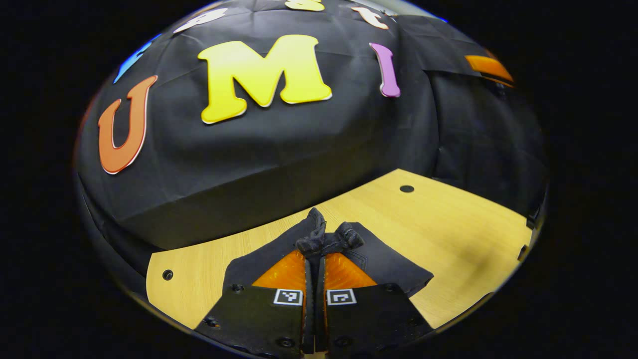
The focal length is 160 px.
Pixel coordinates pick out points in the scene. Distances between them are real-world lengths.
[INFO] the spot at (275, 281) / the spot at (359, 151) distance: 21 inches
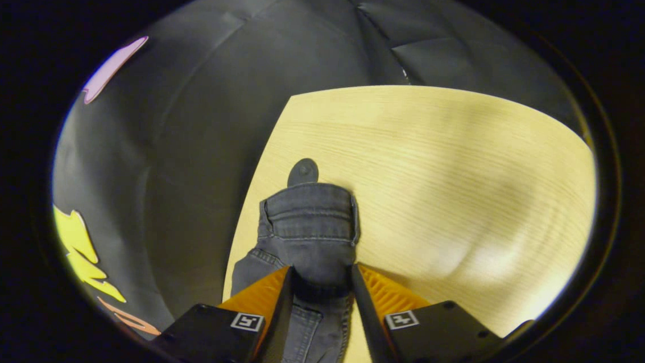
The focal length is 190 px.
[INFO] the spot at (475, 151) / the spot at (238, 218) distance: 16 inches
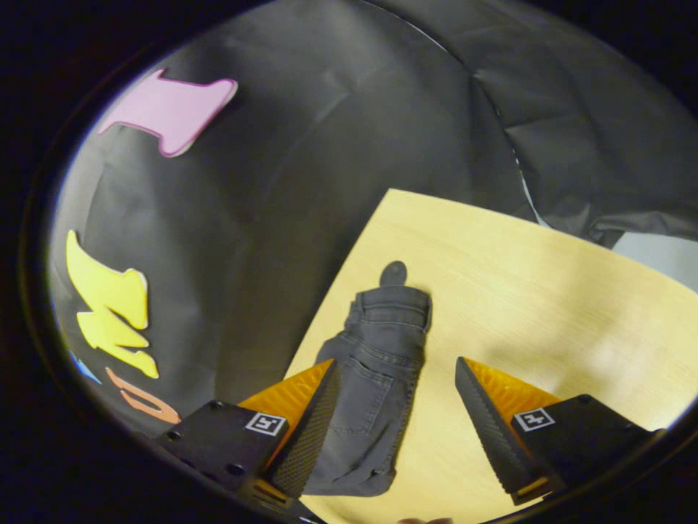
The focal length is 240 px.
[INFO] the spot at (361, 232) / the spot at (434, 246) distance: 8 inches
